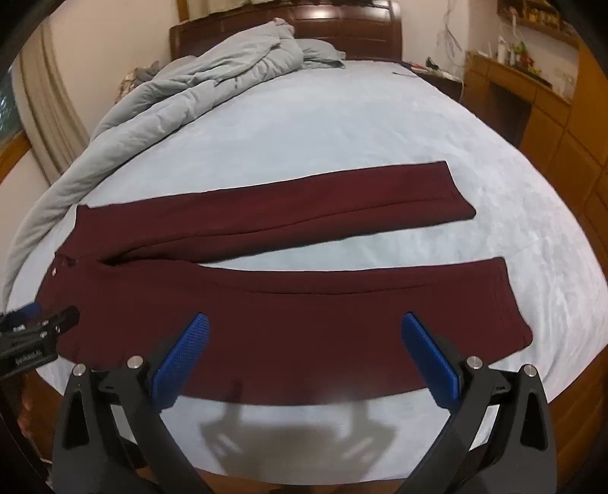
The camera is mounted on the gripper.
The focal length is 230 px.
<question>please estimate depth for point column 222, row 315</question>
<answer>23.2 centimetres.</answer>
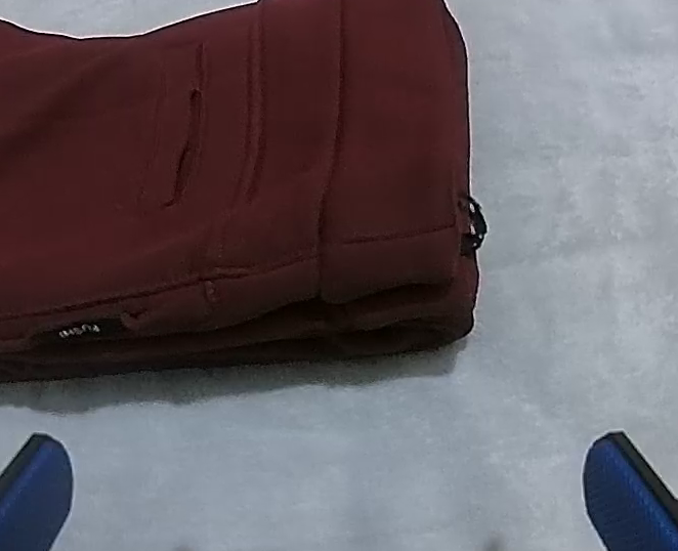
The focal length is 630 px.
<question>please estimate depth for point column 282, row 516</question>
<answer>20.5 centimetres.</answer>
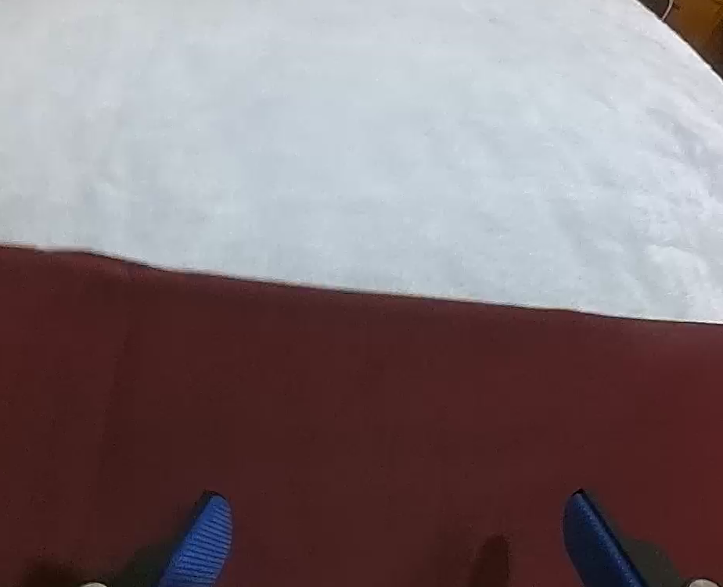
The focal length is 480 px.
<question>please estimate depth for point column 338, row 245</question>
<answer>19.9 centimetres.</answer>
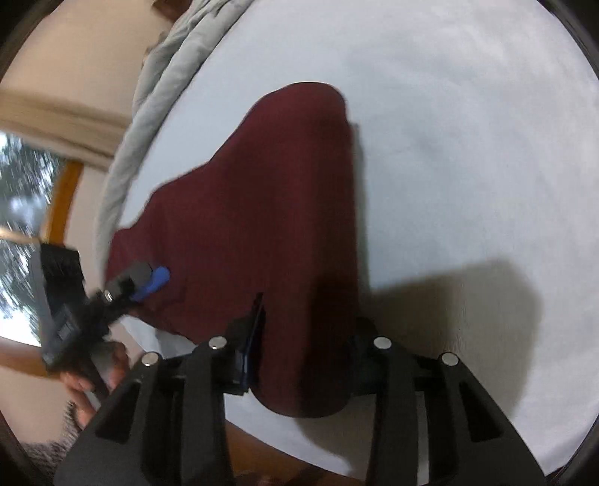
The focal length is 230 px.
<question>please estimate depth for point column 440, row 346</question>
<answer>7.4 centimetres.</answer>
